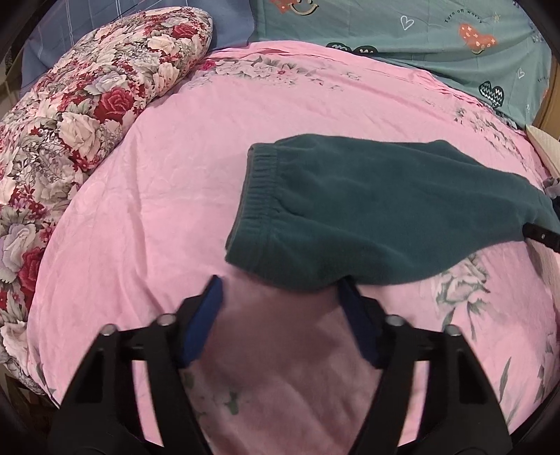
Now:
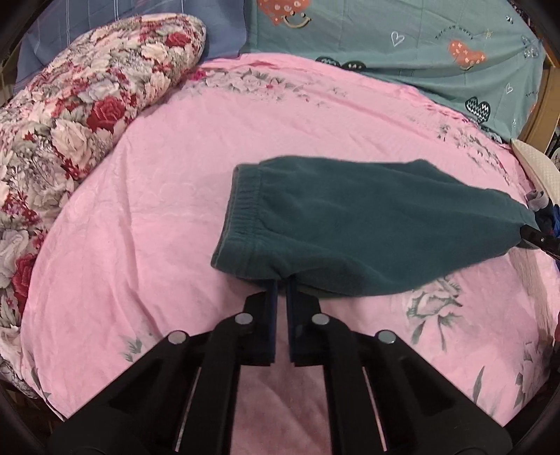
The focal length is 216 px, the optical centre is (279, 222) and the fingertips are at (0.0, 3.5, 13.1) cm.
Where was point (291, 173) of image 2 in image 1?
[309, 149]
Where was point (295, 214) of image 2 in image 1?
[315, 190]
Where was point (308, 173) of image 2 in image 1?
[327, 150]
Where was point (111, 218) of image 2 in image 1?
[120, 205]
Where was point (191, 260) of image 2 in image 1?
[204, 244]
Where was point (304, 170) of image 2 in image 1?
[323, 147]
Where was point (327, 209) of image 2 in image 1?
[348, 186]
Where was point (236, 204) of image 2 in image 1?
[251, 183]
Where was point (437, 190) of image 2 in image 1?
[458, 171]
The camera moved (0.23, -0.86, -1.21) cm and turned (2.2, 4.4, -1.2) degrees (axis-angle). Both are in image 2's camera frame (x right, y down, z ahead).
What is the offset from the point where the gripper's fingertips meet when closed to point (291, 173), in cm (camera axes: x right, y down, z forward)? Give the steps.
Match in image 1: (309, 149)
Lens distortion: too large to triangulate
Estimated depth ≈ 16.7 cm
Right of the camera = (x - centre x) · depth / focal length = (291 - 279) · 16.7 / 216 = 0.9 cm
Down from the camera = (y - centre y) · depth / focal length = (173 - 222) · 16.7 / 216 = -3.8 cm
From the fingertips = (right, down, depth) - fingertips = (0.9, -3.8, 16.7) - (0.0, 3.5, 13.1) = (0.9, -7.3, 3.6) cm
If I closed now, would that point be between the fingertips? no
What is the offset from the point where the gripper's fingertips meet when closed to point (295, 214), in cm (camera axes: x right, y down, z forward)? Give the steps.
Match in image 1: (315, 190)
Lens distortion: small
Without the rotation = (315, 190) rotated by (-2.2, -4.4, 1.2) degrees = (299, 199)
Disparity in y = 199 - 214 = -15 px
Pixels from centre = 199 - 222 = -23 px
Depth = (focal length · move down - pixels from centre · move ahead) / disparity = (216 · (-0.86) - (-23) · (-1.21)) / (-15) = (-185.76 - 27.83) / (-15) = -213.59 / (-15) = 14.2 cm
Right of the camera = (x - centre x) · depth / focal length = (295 - 279) · 14.2 / 216 = 1.1 cm
Down from the camera = (y - centre y) · depth / focal length = (214 - 222) · 14.2 / 216 = -0.5 cm
From the fingertips = (right, down, depth) - fingertips = (1.1, -0.5, 14.2) - (0.0, 3.5, 13.1) = (1.1, -4.0, 1.1) cm
If I closed now, would that point be between the fingertips? no
